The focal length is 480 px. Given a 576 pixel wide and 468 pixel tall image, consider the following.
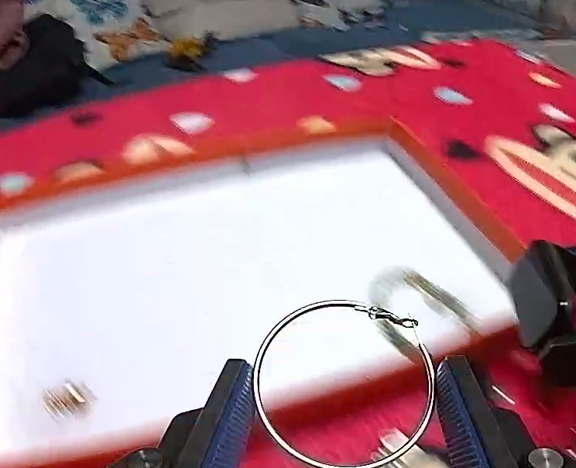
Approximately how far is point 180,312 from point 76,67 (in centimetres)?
122.1

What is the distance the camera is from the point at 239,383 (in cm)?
11.1

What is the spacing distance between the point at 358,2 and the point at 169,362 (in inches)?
76.13

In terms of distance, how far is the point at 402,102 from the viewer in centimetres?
43.9

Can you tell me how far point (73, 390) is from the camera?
20.6 centimetres

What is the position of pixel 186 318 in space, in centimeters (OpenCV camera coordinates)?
(-5.3, 4.3, 24.1)

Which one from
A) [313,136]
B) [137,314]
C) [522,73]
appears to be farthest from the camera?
[522,73]

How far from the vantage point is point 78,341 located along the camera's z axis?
0.747ft

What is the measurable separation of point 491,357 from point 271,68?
39.2cm

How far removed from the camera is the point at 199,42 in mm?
1463

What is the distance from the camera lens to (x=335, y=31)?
168.8cm

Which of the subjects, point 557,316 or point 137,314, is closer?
point 557,316

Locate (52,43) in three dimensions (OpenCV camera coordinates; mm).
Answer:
(-730, -572, 1237)

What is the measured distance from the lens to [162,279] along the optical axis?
262 mm

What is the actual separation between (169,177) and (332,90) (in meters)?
0.214

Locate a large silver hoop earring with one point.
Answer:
[345,386]

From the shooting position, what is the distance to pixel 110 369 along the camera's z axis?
0.709 ft

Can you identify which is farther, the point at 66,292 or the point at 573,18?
the point at 573,18
